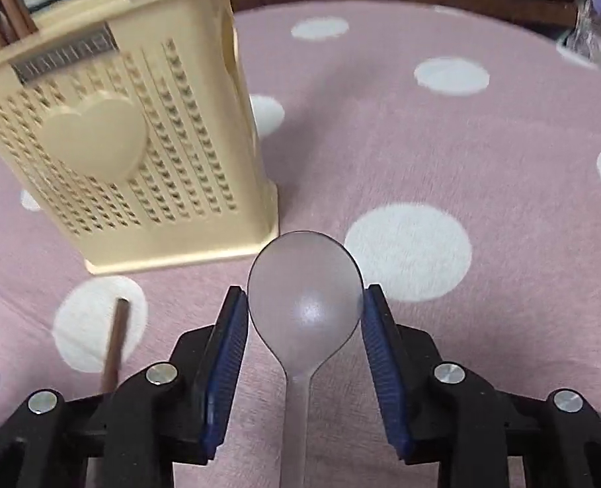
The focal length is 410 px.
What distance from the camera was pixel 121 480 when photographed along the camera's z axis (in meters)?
0.054

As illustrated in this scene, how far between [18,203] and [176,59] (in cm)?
29.0

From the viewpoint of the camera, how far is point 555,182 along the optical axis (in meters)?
0.231

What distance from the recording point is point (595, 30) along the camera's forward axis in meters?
0.436

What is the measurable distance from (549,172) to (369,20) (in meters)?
0.320

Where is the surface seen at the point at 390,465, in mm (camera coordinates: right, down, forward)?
(38, 96, 153)

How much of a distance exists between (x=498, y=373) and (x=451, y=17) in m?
0.435

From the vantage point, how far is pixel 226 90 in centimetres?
16.1

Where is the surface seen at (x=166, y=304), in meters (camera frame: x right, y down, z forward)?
(-0.078, 0.036, 0.227)

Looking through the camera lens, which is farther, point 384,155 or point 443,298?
point 384,155

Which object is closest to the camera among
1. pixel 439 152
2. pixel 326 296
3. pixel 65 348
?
pixel 326 296

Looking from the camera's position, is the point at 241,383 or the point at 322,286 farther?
the point at 241,383

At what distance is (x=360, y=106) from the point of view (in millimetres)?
320

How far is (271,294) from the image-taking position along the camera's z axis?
5.40 inches

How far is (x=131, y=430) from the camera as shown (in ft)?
0.215

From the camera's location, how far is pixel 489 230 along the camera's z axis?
0.220 metres

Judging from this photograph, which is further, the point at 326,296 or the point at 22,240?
the point at 22,240

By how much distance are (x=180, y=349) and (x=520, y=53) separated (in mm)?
419

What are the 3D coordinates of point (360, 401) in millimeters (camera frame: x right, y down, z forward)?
(27, 73, 175)

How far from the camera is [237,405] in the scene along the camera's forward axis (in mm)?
183

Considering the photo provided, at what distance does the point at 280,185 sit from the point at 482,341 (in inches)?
6.49

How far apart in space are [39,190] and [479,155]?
28.1 cm

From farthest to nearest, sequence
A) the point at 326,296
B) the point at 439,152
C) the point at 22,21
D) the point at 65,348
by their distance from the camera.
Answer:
the point at 439,152, the point at 65,348, the point at 22,21, the point at 326,296
